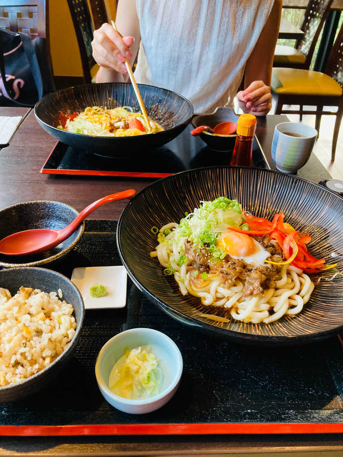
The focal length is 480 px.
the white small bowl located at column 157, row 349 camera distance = 502 mm
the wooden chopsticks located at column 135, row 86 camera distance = 825 mm
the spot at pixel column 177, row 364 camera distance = 483 mm
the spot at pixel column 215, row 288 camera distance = 560 mm
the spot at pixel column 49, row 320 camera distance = 499 mm
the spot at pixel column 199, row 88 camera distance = 1050 mm
